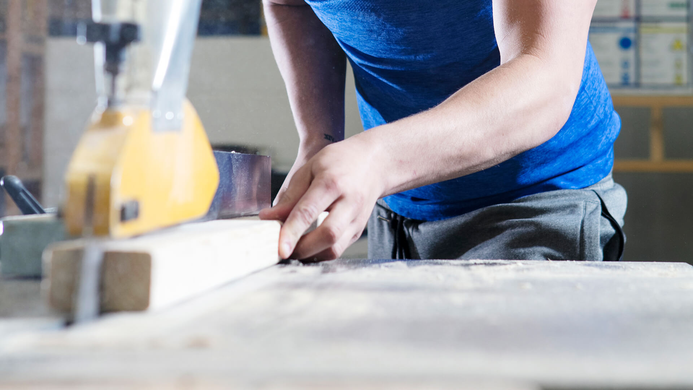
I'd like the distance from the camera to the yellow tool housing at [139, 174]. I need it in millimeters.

approximately 551 mm

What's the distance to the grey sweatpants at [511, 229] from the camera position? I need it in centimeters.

approximately 103.2 cm

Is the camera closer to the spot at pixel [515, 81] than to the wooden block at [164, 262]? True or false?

false

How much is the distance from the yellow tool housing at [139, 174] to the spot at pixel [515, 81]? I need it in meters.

approximately 0.441 m

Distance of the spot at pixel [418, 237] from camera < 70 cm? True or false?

false

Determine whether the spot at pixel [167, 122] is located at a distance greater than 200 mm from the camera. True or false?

true

